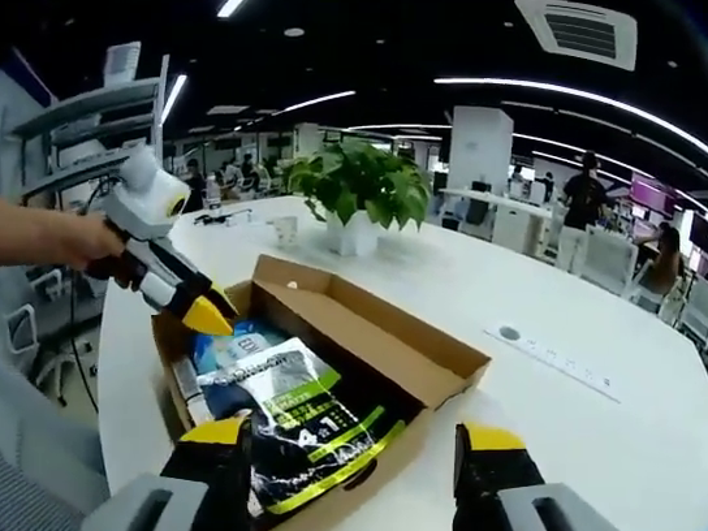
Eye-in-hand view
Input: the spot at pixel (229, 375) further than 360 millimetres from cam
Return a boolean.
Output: False
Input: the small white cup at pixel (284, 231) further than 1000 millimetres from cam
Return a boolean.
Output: False
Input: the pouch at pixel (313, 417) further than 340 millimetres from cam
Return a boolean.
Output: False
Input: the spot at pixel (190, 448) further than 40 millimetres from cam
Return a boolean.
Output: True
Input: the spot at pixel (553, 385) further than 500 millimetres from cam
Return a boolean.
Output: False
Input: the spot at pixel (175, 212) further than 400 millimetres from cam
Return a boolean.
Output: False
